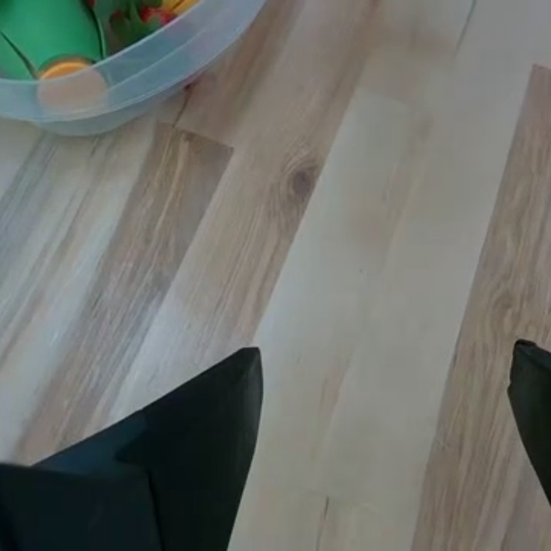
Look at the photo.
[request] In this image, how far are the gripper's fingertips from the tupperware at (74, 81)? Use centimetres.
[reply] About 17.4 centimeters from the tupperware at (74, 81).
